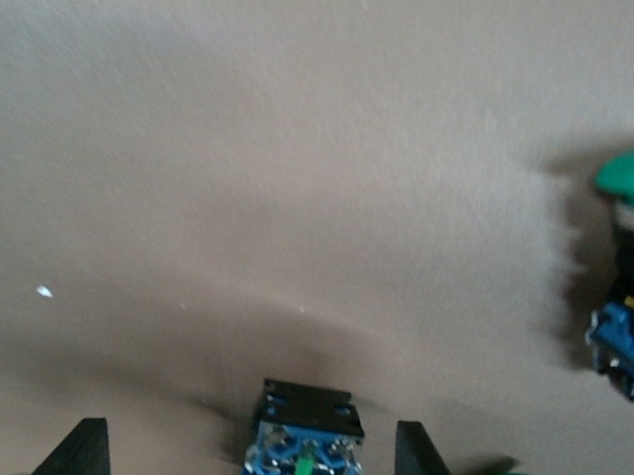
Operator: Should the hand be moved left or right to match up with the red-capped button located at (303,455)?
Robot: right
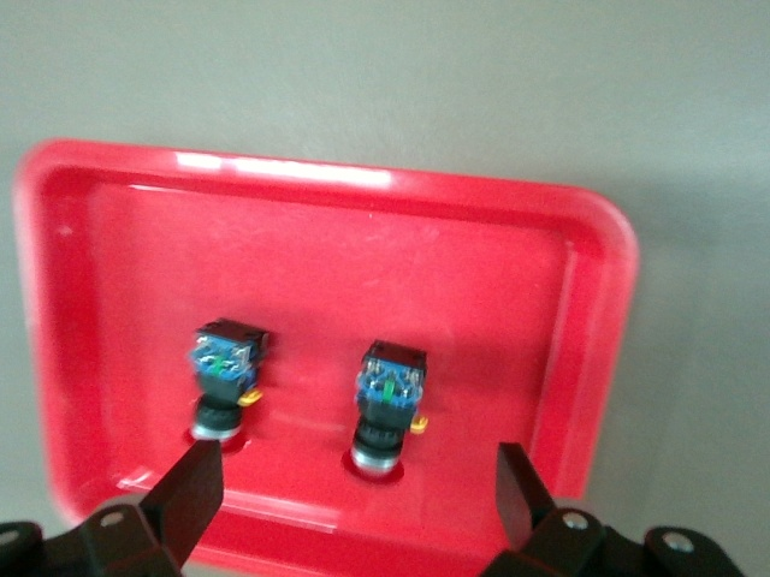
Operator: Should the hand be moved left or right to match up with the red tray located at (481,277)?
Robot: right
